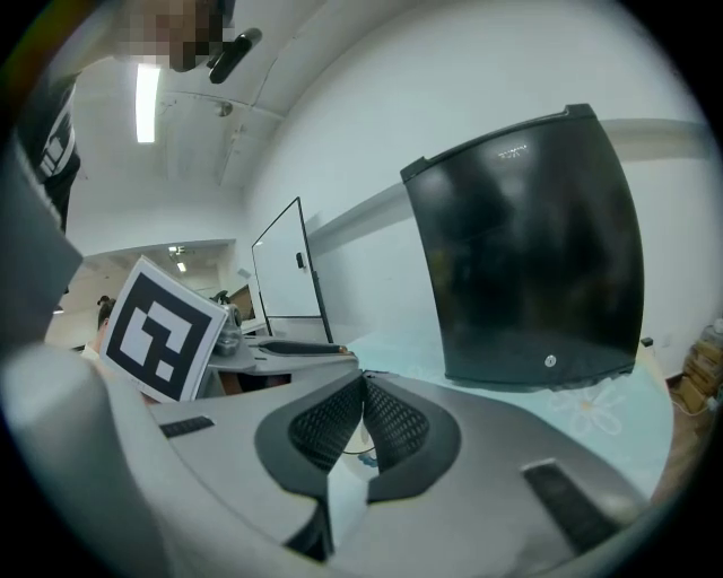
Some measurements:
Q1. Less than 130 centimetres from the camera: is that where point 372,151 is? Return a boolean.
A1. true

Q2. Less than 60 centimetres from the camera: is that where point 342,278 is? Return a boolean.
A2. false

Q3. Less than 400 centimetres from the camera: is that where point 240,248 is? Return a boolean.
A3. true

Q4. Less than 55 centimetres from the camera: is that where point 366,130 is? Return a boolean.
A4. false

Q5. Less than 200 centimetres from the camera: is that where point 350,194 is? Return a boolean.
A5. true

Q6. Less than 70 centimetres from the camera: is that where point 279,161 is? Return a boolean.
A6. false

